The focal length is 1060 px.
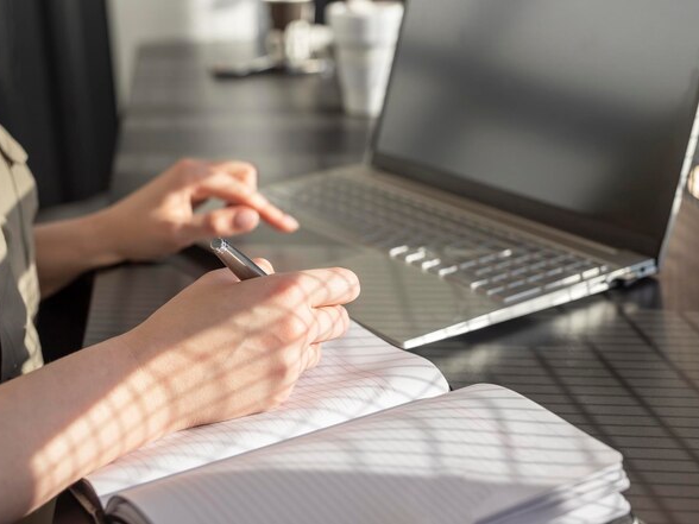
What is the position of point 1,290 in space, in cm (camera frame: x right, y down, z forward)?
(-26, 2, 81)

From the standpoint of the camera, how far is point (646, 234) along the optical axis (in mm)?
922

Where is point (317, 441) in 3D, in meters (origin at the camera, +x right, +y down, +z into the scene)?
(-0.02, 0.10, 0.58)

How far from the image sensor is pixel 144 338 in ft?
2.23

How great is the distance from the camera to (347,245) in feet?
3.29

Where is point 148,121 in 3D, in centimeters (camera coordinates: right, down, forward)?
(-30, -21, 159)

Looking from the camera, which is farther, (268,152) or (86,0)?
(86,0)

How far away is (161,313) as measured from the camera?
701 millimetres

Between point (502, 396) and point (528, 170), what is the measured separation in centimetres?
44

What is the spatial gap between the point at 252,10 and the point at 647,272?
68.7 inches

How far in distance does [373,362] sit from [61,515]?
23 centimetres

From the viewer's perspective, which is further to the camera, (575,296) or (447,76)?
(447,76)

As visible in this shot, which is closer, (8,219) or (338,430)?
(338,430)

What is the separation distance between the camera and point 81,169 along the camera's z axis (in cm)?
308

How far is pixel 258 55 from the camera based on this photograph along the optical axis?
205 centimetres

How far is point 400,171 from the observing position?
3.93 ft

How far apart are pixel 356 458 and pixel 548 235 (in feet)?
1.57

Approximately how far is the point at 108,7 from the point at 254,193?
223 cm

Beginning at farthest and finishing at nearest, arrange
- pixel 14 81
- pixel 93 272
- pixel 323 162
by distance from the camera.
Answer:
pixel 14 81 → pixel 323 162 → pixel 93 272

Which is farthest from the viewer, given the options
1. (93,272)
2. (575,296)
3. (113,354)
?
(93,272)

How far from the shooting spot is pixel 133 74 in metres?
1.94

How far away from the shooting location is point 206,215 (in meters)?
1.02

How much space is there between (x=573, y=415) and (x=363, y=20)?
0.97 metres
